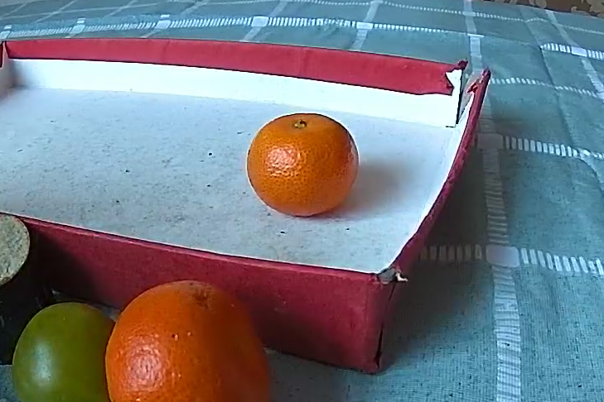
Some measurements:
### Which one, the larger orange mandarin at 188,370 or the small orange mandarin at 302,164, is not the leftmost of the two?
the small orange mandarin

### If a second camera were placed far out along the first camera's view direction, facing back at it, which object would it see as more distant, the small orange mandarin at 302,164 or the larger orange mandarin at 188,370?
the larger orange mandarin

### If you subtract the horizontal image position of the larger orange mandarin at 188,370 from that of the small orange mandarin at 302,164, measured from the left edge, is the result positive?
yes

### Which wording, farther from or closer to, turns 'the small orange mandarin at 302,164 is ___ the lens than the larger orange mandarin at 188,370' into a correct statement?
farther from

